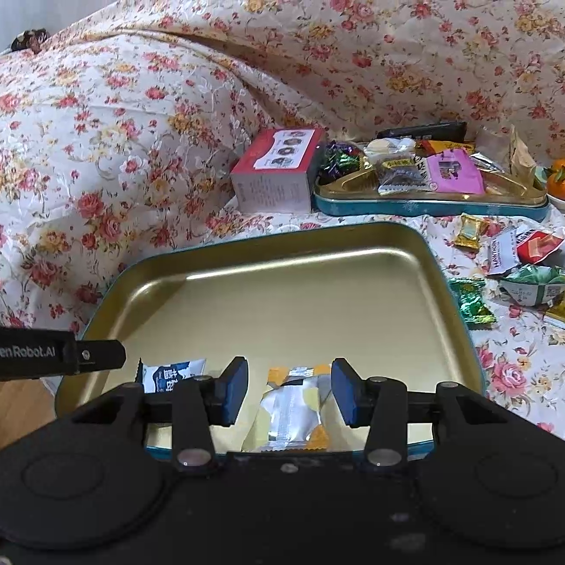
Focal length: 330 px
Side to side, the width of the red-and-white box is about 11 cm.
Of the yellow-and-silver packet and the red-and-white box, the one farther from the camera is the red-and-white box.
